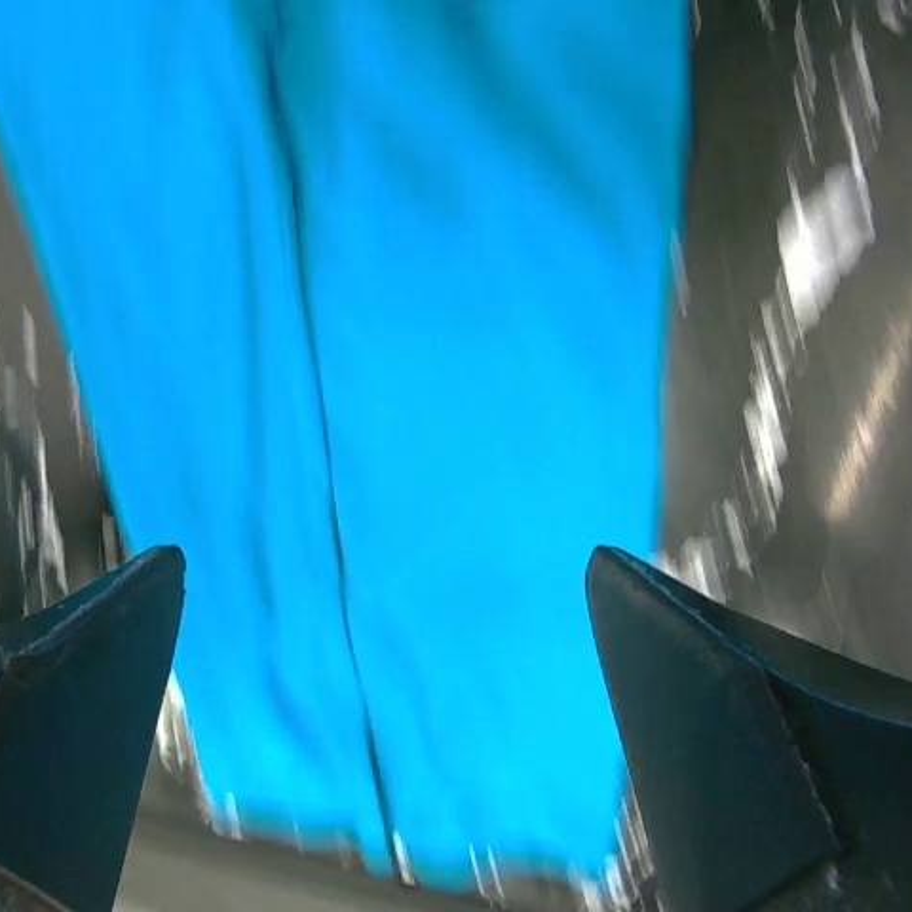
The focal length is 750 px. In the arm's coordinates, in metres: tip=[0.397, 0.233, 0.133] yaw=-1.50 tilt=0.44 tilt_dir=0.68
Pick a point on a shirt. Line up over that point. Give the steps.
Shirt: pixel (346, 342)
Where the gripper would land: (472, 361)
Error right in the image ≈ -0.043 m
Error up in the image ≈ 0.003 m
Image right, in the arm's axes = (cos(yaw), sin(yaw)) = (cos(-1.50), sin(-1.50)) = (0.071, -0.997)
Image up, in the arm's axes = (-sin(yaw), cos(yaw)) = (0.997, 0.071)
Move = error right * image right + error up * image up = -0.043 * (0.071, -0.997) + 0.003 * (0.997, 0.071) = (0.000, 0.043) m
New position = tip + move = (0.397, 0.233) + (0.000, 0.043) = (0.397, 0.276) m
Distance to move = sqrt(0.000^2 + 0.043^2) = 0.043 m
Lined up before moving (within 0.02 m)? 0.043 >= 0.02, so no
